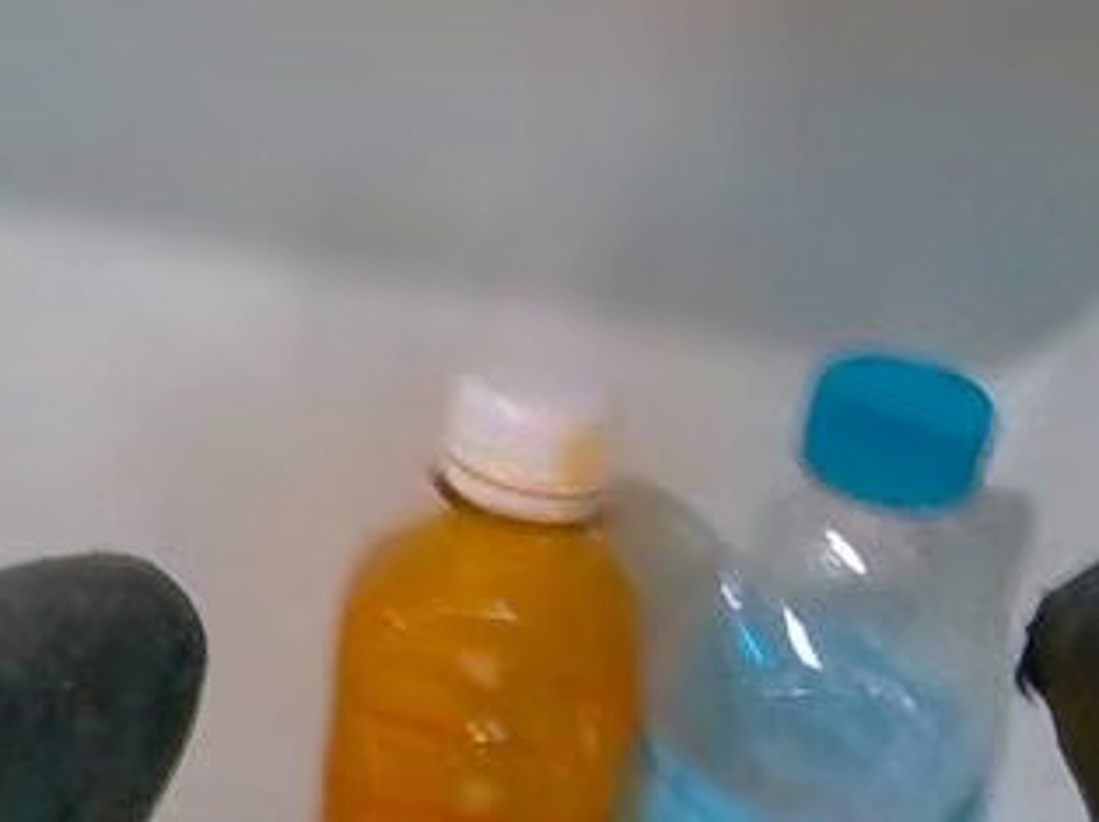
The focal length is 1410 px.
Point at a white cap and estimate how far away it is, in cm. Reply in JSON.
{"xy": [526, 452], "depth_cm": 22.7}
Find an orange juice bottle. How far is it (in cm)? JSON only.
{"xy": [484, 666], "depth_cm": 23.4}
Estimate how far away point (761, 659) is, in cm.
23.9
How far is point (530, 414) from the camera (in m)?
0.224
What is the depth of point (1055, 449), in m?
0.246
